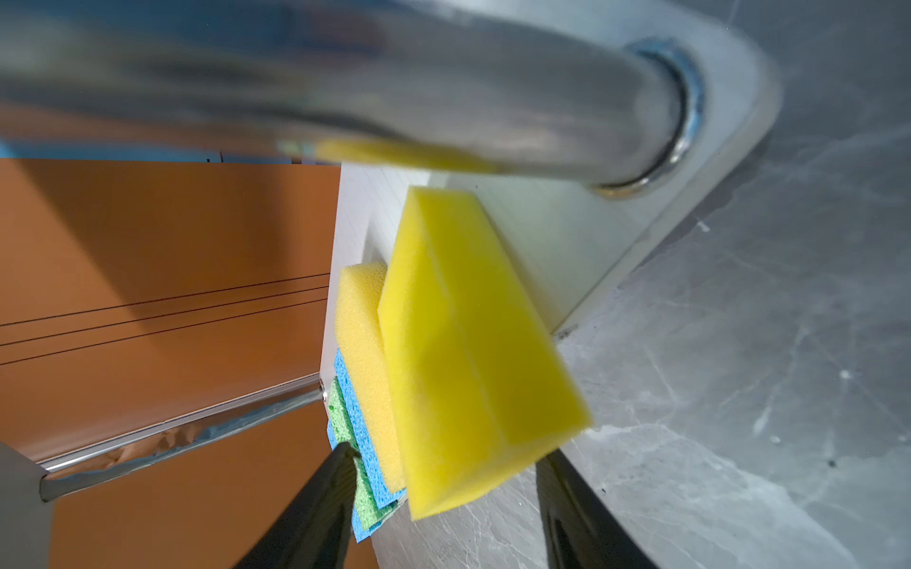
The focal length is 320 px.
What is the lateral distance, with direction, from the gripper tips to the yellow foam sponge at (358, 336)? No need to be exact. 0.05 meters to the left to line up with the yellow foam sponge at (358, 336).
What advance is still needed to bring the fingertips level with the yellow foam sponge at (358, 336)? No need to be exact. Around 0.09 meters forward.
